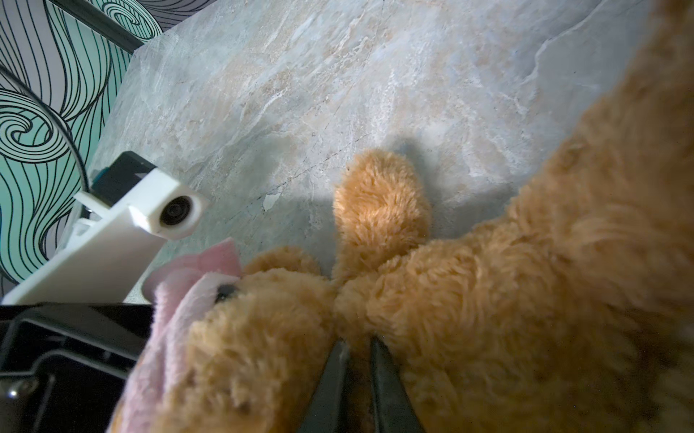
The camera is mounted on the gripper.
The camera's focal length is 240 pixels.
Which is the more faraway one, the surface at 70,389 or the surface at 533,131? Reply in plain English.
I'd go with the surface at 533,131.
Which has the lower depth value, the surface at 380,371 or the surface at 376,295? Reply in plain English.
The surface at 380,371 is in front.
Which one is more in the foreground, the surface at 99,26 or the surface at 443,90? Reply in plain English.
The nearer one is the surface at 443,90.
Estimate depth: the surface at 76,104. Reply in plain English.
Approximately 20.3 inches.
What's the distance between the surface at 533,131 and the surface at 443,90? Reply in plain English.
I'd say 2.4 inches.
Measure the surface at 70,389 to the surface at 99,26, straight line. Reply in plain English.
30.1 inches or so.
